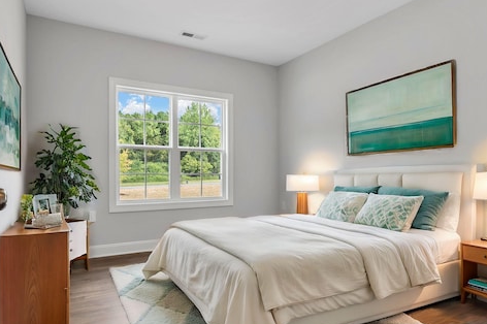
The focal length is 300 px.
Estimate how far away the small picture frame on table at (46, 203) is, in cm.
240.6
